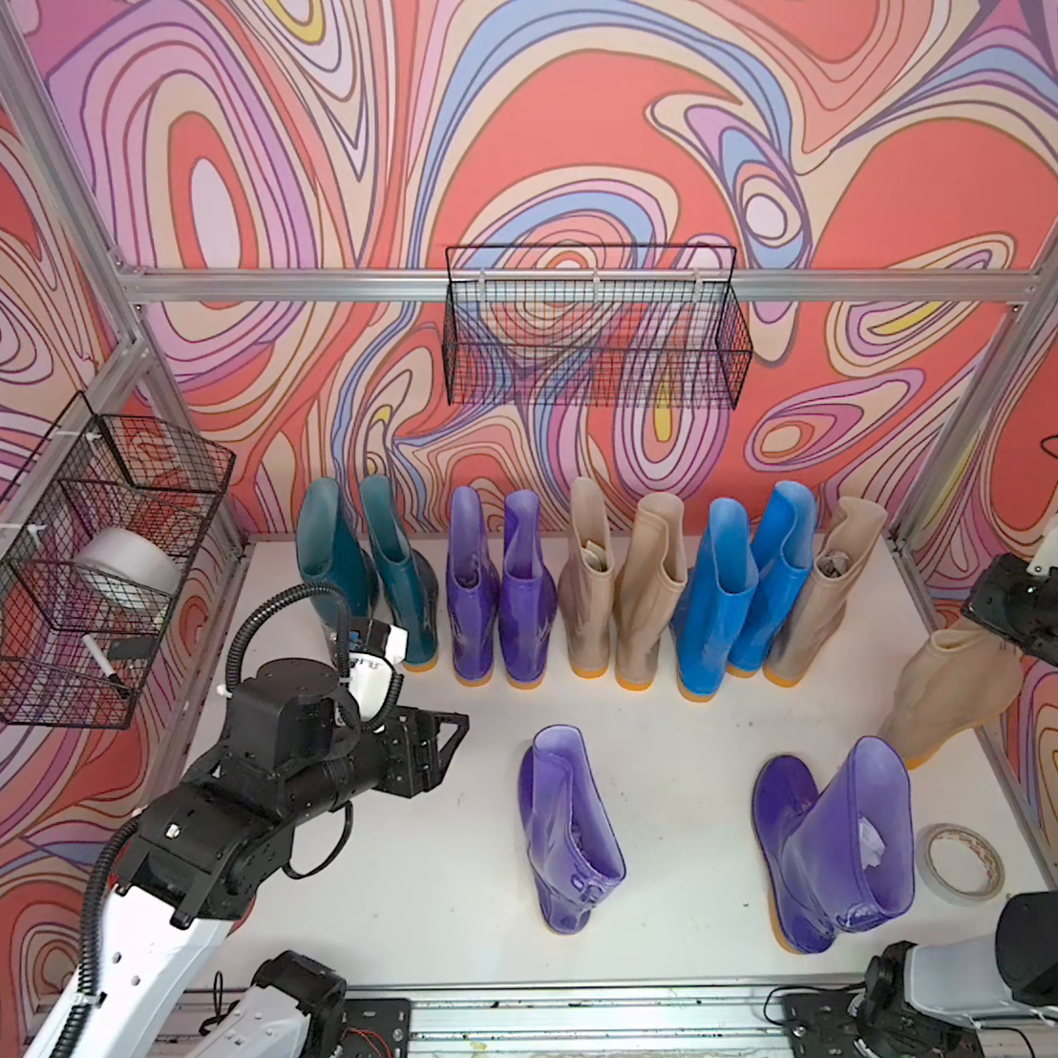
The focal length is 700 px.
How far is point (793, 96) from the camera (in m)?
0.786
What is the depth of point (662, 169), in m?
0.843
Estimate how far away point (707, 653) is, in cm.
93.0
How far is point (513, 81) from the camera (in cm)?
77.0
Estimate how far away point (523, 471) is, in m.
1.168
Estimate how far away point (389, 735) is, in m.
0.575
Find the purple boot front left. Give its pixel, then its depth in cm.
(581, 856), 60.6 cm
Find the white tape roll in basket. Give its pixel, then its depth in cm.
(119, 552), 75.6 cm
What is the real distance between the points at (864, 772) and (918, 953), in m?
0.168
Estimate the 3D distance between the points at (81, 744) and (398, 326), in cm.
67.9
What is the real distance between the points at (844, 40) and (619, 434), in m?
0.536
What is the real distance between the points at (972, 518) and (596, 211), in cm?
72.8
